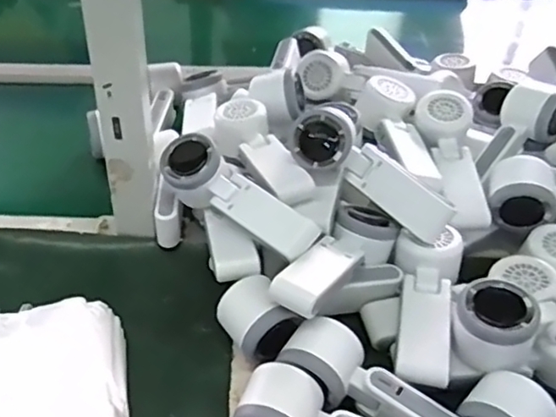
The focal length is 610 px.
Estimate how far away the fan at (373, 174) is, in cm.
55.7
